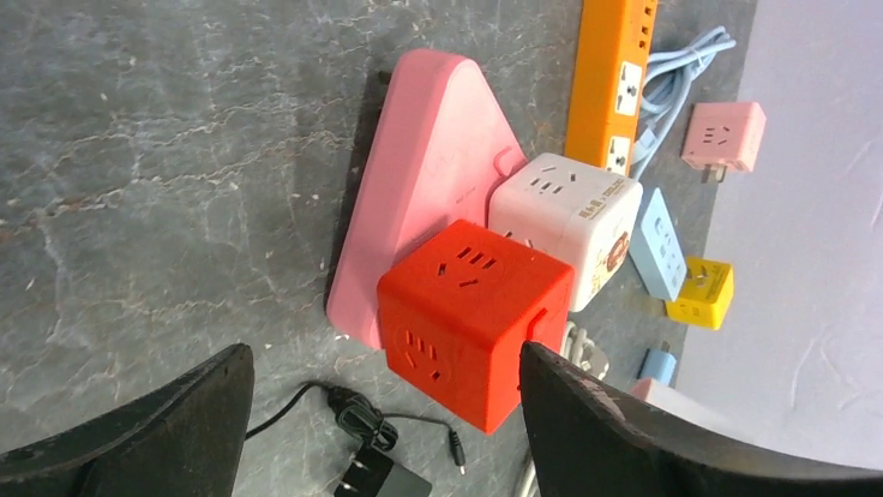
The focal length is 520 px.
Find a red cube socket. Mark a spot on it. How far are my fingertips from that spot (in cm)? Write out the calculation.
Where the fingertips would meet: pixel (384, 354), depth ≈ 14.9 cm
Red cube socket: pixel (476, 293), depth ≈ 20.0 cm
Forward = object depth − fingertip depth = 20.0 − 14.9 = 5.1 cm
Right of the fingertips ≈ 3.5 cm
Down from the fingertips ≈ -1.7 cm
Total distance = √(forward² + right² + down²) = √(5.1² + 3.5² + (-1.7)²) = 6.4 cm
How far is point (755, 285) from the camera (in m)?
0.705
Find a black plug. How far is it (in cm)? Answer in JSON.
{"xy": [380, 491], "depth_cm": 27.8}
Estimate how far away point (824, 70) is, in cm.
62.5
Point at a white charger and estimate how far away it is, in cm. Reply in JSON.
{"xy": [564, 204], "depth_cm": 24.4}
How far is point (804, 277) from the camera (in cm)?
66.7
